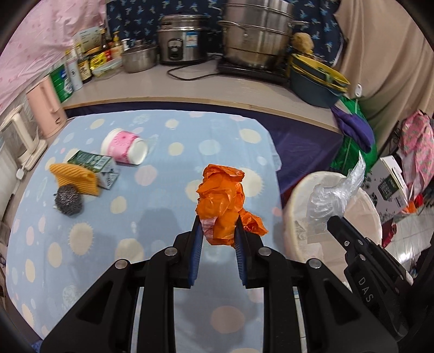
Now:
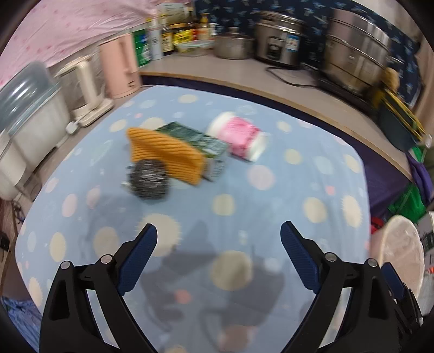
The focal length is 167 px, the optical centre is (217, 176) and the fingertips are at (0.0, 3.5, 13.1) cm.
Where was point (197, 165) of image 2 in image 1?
[91, 180]
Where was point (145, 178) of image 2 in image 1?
[62, 199]
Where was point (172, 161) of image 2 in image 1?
[78, 182]
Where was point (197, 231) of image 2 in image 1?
[103, 229]
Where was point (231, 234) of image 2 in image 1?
[126, 226]
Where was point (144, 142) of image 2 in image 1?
[60, 173]
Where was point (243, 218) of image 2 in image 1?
[134, 212]
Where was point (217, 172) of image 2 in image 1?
[110, 180]
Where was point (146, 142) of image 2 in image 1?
[61, 173]
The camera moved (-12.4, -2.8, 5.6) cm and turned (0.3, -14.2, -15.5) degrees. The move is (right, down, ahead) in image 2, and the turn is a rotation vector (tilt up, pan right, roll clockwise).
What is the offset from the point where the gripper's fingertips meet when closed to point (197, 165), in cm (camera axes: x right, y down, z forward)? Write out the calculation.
In image 1: (91, 180)
Lens distortion: too large to triangulate
Estimated depth ≈ 21.6 cm
Right of the camera = (x - centre x) * depth / focal length = (197 - 217) * 21.6 / 167 = -2.6 cm
Down from the camera = (y - centre y) * depth / focal length = (165 - 176) * 21.6 / 167 = -1.4 cm
From the fingertips = (right, down, depth) - fingertips = (-2.6, -1.4, 21.6) - (0.0, 3.5, 13.1) = (-2.6, -4.9, 8.5) cm
Between the fingers? no
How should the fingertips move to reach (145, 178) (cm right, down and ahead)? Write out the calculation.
In image 1: (62, 199)
Lens distortion: too large to triangulate
Estimated depth ≈ 19.6 cm
Right of the camera ≈ -9.1 cm
Down from the camera ≈ 0.2 cm
From the fingertips = (right, down, depth) - fingertips = (-9.1, 0.2, 19.6) - (0.0, 3.5, 13.1) = (-9.1, -3.3, 6.5) cm
Between the fingers? no
